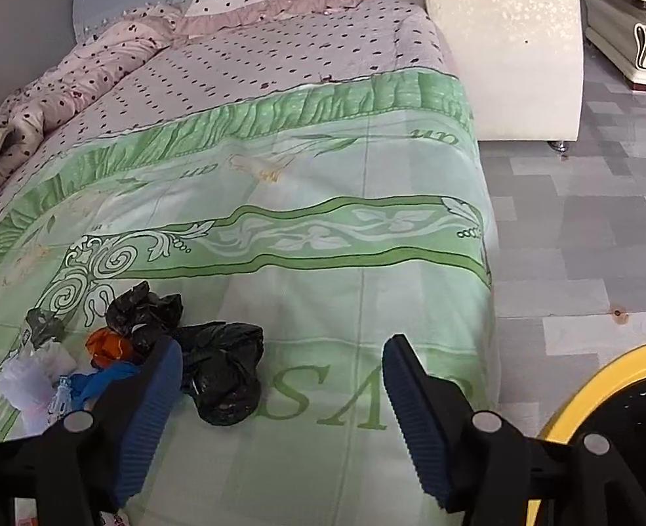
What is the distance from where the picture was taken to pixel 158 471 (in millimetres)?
278

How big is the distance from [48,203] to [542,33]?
131.5 centimetres

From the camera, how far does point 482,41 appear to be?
3.067 feet

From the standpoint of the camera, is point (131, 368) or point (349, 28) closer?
point (131, 368)

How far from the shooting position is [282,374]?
0.318 m

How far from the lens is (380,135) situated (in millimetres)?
522

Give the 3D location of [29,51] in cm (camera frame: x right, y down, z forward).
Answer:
(-164.4, -118.9, 159.5)

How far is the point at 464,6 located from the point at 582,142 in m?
0.641

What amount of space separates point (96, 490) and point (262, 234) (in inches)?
15.11

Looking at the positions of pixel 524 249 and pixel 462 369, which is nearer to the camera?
pixel 462 369

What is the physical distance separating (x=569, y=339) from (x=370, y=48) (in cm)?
77.5

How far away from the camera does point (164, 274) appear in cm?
45.3

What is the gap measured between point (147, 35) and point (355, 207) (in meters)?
1.546

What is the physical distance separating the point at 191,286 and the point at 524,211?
0.928m

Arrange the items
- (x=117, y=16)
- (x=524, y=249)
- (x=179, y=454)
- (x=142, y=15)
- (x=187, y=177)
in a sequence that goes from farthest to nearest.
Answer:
(x=117, y=16) > (x=142, y=15) > (x=524, y=249) > (x=187, y=177) > (x=179, y=454)

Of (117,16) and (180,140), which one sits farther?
(117,16)

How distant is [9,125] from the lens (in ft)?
3.171

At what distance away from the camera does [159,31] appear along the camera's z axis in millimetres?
1418

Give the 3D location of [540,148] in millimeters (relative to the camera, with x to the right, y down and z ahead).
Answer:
(736, -365, 1172)

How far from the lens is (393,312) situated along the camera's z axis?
331mm

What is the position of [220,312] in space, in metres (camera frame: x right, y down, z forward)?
(-0.101, 0.049, 0.389)

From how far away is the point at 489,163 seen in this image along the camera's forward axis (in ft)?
3.870

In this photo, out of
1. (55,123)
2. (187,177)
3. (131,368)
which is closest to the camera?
(131,368)
